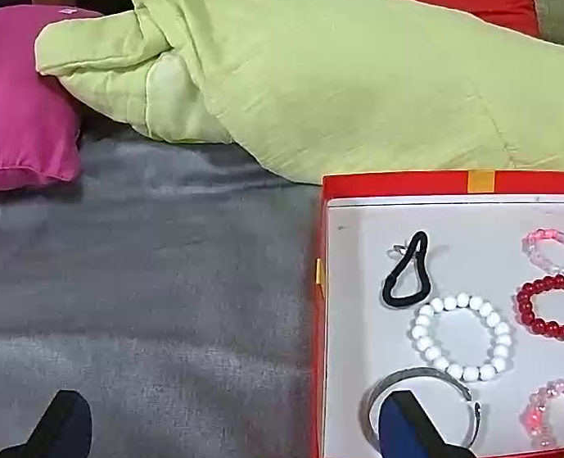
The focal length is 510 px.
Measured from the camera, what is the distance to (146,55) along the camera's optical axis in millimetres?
459

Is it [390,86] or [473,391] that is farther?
[390,86]

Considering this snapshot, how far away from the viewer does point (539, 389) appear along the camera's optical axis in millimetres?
248

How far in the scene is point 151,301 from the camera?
0.353 m

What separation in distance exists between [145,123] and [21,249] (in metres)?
0.176

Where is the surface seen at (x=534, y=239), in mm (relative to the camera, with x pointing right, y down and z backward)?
(200, 5, -361)

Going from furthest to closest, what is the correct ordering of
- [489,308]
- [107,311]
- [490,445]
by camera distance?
[107,311], [489,308], [490,445]

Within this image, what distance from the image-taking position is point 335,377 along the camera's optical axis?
278mm

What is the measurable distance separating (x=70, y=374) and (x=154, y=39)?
1.067 feet

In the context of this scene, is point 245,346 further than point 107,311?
No

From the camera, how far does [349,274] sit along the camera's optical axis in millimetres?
355

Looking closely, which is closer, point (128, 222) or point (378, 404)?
point (378, 404)

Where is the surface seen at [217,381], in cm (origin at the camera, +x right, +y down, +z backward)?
(-3.7, 9.0, -28.5)

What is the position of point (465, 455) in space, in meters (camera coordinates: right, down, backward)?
(0.037, 0.044, -0.088)

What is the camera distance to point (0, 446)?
0.812ft

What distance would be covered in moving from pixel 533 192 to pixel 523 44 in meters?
0.156

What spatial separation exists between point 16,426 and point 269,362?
16.4 cm

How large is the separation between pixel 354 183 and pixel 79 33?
314 millimetres

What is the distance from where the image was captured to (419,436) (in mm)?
95

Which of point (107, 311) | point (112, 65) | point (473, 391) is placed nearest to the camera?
point (473, 391)

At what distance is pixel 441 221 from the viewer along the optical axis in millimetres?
395

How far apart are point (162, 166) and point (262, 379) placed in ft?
0.999

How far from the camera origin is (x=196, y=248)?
40.8cm
